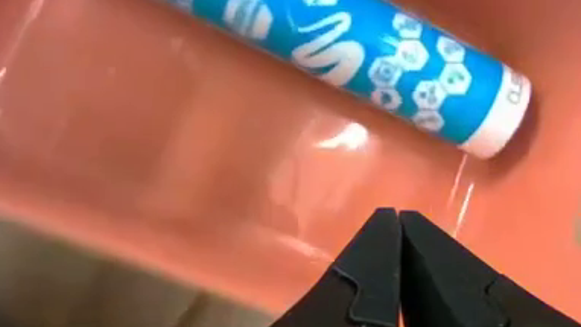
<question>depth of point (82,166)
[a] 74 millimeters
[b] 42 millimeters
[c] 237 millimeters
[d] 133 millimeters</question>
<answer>[c] 237 millimeters</answer>
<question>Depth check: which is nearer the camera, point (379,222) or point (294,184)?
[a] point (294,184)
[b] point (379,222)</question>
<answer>[b] point (379,222)</answer>
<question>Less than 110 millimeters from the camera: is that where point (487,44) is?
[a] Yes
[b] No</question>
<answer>[b] No</answer>
